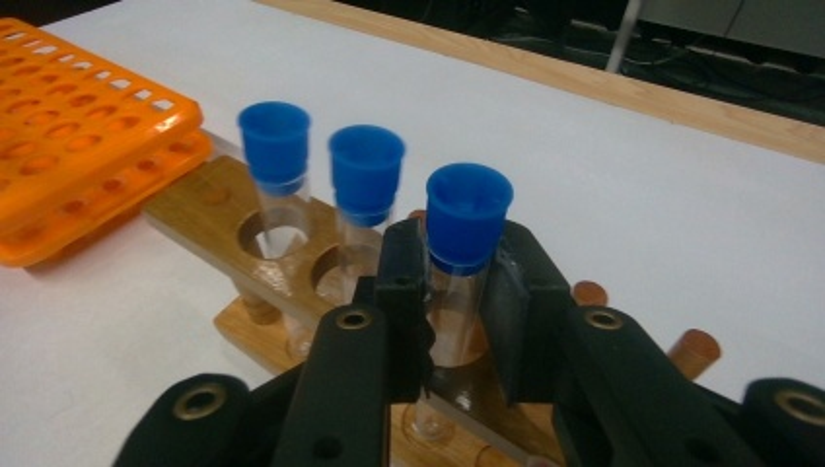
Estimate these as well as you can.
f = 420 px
> What is the length of the blue cap at (467, 189) at its widest or tallest, whichever is longer? No need to be exact.
2 centimeters
> Is the orange rack farther from the camera than the blue-capped test tube at (364, 146), or is it the other way around?
1) the orange rack
2) the blue-capped test tube
1
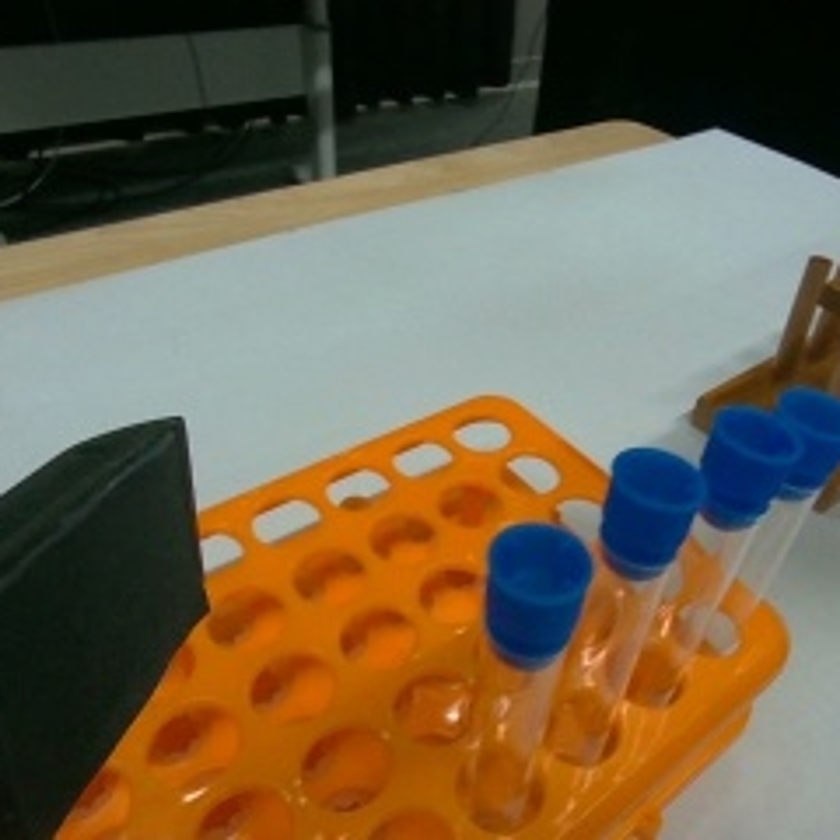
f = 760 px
> Is the blue cap at (537, 551) farther from the camera than the orange rack, or is it the other way around?
1) the blue cap
2) the orange rack
2
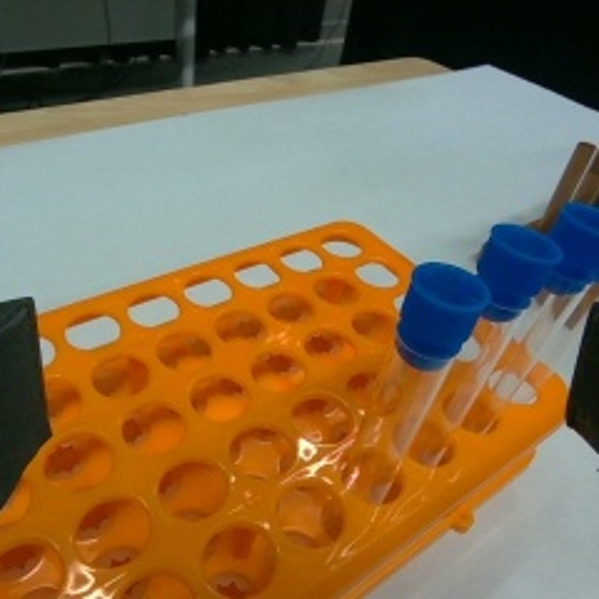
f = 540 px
> Is the blue cap at (448, 295) farther from the camera than the orange rack, or is it the other way around?
1) the blue cap
2) the orange rack
2
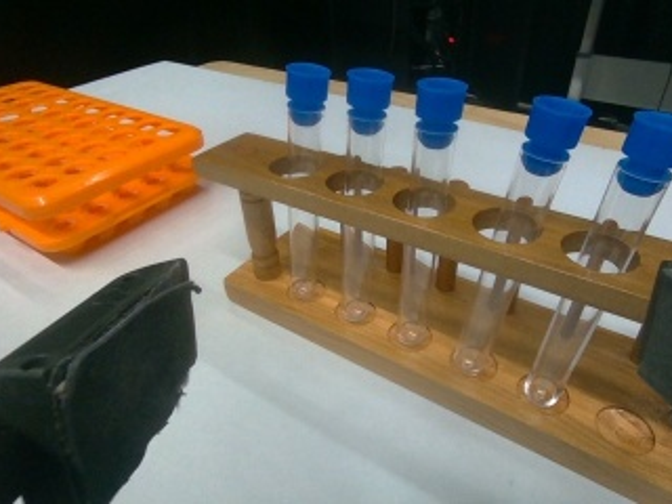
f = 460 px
> Is the wooden rack at (612, 437) farther from the camera than the orange rack at (59, 162), or is it the other way around?
1) the orange rack
2) the wooden rack
1
